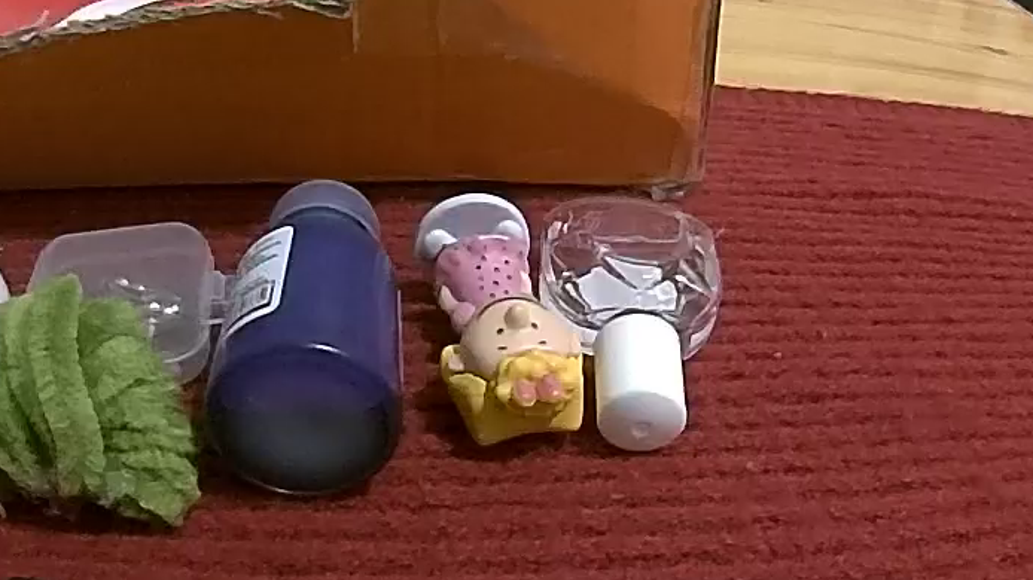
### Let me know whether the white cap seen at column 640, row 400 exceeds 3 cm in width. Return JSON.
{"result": false}

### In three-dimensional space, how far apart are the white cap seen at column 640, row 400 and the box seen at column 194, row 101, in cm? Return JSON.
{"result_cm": 10.6}

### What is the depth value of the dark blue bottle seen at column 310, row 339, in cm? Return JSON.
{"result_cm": 11.8}

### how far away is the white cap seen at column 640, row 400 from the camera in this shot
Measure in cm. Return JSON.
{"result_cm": 13.2}

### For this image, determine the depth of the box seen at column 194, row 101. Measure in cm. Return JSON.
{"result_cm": 17.5}

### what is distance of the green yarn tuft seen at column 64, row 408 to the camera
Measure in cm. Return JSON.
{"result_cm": 11.4}

